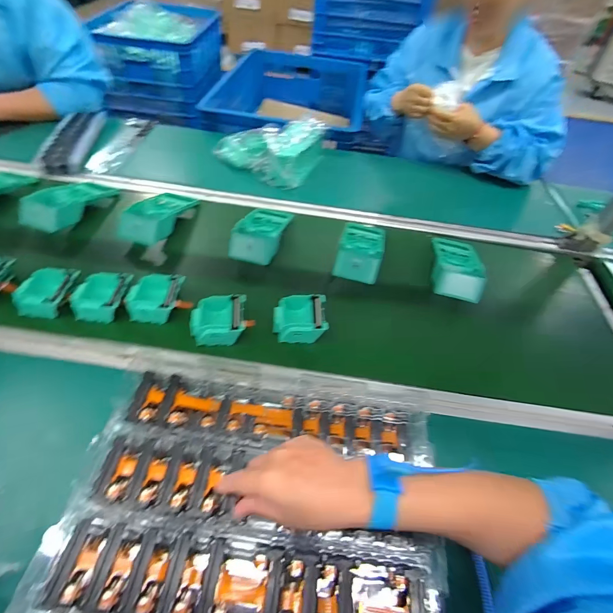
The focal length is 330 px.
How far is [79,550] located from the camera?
0.297 meters

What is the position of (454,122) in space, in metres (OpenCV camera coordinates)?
(0.391, -0.478, 0.919)

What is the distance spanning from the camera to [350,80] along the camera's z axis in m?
1.621

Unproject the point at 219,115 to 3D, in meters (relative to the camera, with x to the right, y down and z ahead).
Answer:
(-0.272, -0.587, 1.080)

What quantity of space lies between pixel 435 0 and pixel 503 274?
774 mm

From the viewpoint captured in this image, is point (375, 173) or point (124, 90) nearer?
point (375, 173)

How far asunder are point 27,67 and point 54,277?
76.8 cm

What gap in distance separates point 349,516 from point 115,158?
952 mm

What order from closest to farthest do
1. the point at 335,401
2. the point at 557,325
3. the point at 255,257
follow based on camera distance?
the point at 335,401 < the point at 255,257 < the point at 557,325

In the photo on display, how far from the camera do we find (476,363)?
0.826m

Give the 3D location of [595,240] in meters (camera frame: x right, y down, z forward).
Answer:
(0.663, -0.147, 0.781)

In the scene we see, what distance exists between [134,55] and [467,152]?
1.467 meters

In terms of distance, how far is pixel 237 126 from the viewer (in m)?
1.071

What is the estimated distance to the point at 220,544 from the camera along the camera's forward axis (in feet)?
1.001

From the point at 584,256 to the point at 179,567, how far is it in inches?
39.14

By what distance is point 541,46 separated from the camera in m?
0.936

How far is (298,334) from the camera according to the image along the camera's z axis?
52.8 cm

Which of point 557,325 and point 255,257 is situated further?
point 557,325

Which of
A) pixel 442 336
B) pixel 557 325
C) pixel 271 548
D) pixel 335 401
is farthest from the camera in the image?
pixel 442 336

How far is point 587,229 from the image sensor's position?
2.592 feet

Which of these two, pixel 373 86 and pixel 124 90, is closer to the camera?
pixel 373 86

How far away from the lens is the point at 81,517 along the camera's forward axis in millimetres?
310

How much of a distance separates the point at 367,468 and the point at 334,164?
941 millimetres
